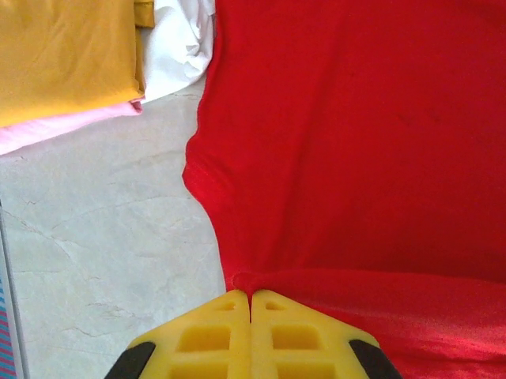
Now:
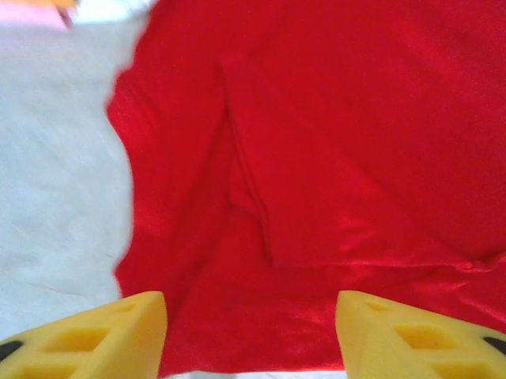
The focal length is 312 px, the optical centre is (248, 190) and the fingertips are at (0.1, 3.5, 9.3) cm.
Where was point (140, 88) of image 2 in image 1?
[208, 152]
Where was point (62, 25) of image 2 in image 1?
[134, 112]
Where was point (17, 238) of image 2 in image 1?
[134, 301]
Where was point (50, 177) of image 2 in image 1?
[149, 245]
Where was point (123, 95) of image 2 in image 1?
[195, 163]
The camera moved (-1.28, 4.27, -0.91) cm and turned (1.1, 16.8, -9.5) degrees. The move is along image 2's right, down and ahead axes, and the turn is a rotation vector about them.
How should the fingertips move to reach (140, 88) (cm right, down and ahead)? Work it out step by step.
Same point in image 1: (208, 152)
Lens distortion: small
With the camera's turn undone = (208, 152) rotated by (-1.1, -16.8, 9.5) degrees = (116, 141)
Disparity in y = 141 - 88 = 53 px
Pixels from centre = 141 - 190 = -49 px
Depth = (focal length * move down - pixels from centre * move ahead) / disparity = (312 * 4.27 - (-49) * (-0.91)) / 53 = (1332.24 - 44.59) / 53 = 1287.65 / 53 = 24.3 cm
Right of the camera ≈ -8.5 cm
Down from the camera ≈ -8.1 cm
Offset = (right, down, depth) - fingertips = (-8.5, -8.1, 24.3) - (0.1, 3.5, 9.3) = (-8.6, -11.6, 15.0) cm
Would the fingertips close on that exact spot? no
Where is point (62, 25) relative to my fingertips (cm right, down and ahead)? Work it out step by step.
Same point in image 1: (134, 112)
Lens distortion: small
With the camera's turn undone = (134, 112) rotated by (-1.1, -16.8, 9.5) degrees = (33, 77)
Disparity in y = 77 - 25 = 52 px
Pixels from centre = 77 - 190 = -113 px
Depth = (focal length * move down - pixels from centre * move ahead) / disparity = (312 * 4.27 - (-113) * (-0.91)) / 52 = (1332.24 - 102.83) / 52 = 1229.41 / 52 = 23.6 cm
Right of the camera ≈ -14.2 cm
Down from the camera ≈ -12.7 cm
Offset = (right, down, depth) - fingertips = (-14.2, -12.7, 23.6) - (0.1, 3.5, 9.3) = (-14.3, -16.2, 14.3) cm
Would the fingertips close on that exact spot? no
